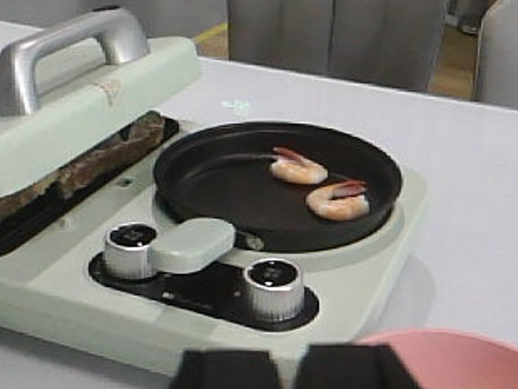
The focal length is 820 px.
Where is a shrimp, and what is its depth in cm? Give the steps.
Pixel: (335, 202)
Edge pixels: (309, 207), (365, 197)
Span in pixels = √((365 − 309)² + (207 − 197)²) = 57 px
True span ≈ 3.7 cm
Depth = focal length × true span ÷ span in pixels = 820 × 3.7 ÷ 57 = 53.2 cm
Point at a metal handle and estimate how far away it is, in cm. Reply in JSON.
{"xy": [116, 29], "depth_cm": 54.2}
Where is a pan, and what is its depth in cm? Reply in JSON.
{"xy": [213, 174], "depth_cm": 58.3}
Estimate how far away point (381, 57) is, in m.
1.819
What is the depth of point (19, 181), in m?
0.442
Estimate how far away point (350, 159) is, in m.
0.588
